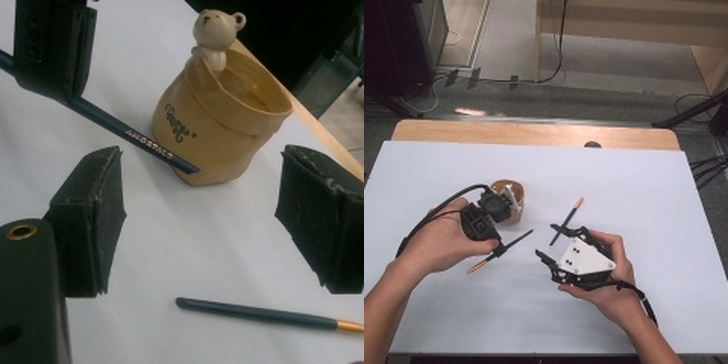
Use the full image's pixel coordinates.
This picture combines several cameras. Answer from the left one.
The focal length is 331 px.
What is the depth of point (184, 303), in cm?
17.6
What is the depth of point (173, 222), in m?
0.214
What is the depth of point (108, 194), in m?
0.084
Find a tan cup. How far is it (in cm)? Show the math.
Location: (222, 125)
Edges: (174, 80), (279, 128)
Size in the image = √((279 - 174)² + (128 - 80)²) = 115 px
True size ≈ 7.8 cm
Distance = focal length · true size / size in the image = 331 · 7.8 / 115 = 22.5 cm
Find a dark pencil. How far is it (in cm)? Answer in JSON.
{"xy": [108, 125], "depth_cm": 15.2}
